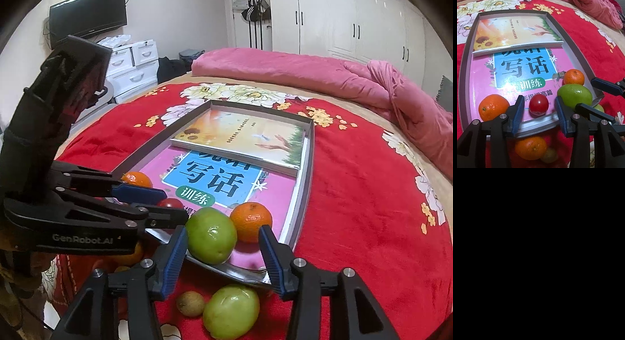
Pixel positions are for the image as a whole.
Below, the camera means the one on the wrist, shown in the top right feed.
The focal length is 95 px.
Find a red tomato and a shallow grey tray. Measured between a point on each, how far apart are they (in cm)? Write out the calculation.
Red tomato: at (538, 105), depth: about 11.4 cm
Shallow grey tray: at (465, 63), depth: about 12.1 cm
Offset in the image plane: about 13.4 cm
Depth offset = 12.1 - 11.4 = 0.7 cm
Straight-line distance = sqrt(offset in the image plane^2 + depth offset^2) = sqrt(13.4^2 + 0.7^2) = 13.4 cm
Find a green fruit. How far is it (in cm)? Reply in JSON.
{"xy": [575, 96], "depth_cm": 11.7}
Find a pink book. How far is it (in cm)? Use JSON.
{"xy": [484, 79], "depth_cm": 13.6}
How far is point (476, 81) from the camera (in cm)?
13.0
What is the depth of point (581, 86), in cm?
12.6
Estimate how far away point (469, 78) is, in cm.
12.8
